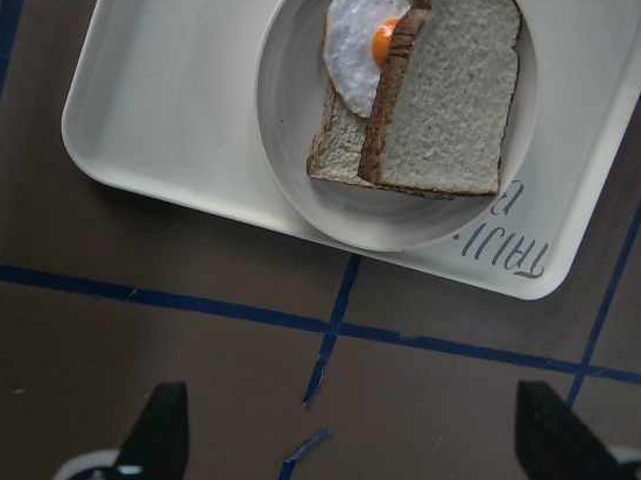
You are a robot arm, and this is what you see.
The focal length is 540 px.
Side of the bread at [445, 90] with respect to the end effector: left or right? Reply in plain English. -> Right, that's it.
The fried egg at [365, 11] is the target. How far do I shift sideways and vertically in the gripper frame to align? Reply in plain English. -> It's 0.9 inches right and 6.0 inches up in the gripper's frame.
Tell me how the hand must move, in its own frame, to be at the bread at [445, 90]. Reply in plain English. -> In the end effector's frame, the offset from the fingertips to the bread at [445, 90] is 2.7 inches right, 4.1 inches up and 6.2 inches forward.
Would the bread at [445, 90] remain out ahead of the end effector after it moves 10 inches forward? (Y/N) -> N
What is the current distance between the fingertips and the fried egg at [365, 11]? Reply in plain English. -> Close to 9.1 inches.
